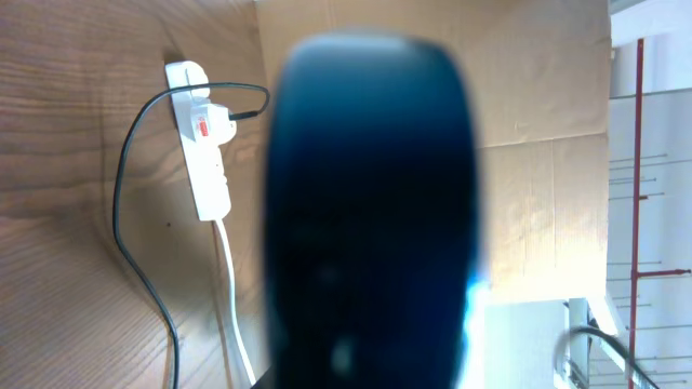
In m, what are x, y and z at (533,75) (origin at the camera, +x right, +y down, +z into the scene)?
(0.432, -0.280, 0.815)

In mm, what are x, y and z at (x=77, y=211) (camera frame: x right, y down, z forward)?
(-222, 13, 284)

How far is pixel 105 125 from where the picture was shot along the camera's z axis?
32.3 cm

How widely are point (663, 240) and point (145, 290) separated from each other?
4.458 meters

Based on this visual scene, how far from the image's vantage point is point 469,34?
0.807 meters

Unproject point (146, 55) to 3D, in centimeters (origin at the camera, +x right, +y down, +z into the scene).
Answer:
(-23.1, -15.9, 39.8)

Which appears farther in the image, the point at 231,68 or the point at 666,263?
the point at 666,263

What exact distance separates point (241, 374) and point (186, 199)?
0.973 feet

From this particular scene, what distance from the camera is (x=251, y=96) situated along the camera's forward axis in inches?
29.51

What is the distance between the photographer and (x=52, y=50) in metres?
0.277

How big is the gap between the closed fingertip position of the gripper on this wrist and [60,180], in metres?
0.288

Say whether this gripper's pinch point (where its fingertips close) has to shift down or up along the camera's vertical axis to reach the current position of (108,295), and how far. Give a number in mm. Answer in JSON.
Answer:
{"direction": "down", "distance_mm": 55}

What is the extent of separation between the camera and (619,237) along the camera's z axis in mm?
3480

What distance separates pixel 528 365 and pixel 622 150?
7.423 ft

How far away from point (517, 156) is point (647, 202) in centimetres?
350.8

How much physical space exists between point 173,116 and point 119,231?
17.3 centimetres

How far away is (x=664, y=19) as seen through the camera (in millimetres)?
2754

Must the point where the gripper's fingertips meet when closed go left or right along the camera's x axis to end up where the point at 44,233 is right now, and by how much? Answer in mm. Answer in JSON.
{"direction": "left", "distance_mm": 222}

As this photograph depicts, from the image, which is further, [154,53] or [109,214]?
[154,53]

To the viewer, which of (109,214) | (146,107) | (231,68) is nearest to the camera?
(109,214)

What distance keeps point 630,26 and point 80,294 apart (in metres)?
3.892

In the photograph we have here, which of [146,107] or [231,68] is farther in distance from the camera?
[231,68]

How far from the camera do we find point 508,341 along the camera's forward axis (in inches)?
132.03

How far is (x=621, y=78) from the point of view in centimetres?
321.9

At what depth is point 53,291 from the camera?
0.256 m

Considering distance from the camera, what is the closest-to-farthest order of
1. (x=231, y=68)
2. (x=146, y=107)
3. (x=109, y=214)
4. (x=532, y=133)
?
(x=109, y=214)
(x=146, y=107)
(x=231, y=68)
(x=532, y=133)

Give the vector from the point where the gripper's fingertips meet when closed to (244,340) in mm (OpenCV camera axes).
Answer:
(-169, 205, 476)
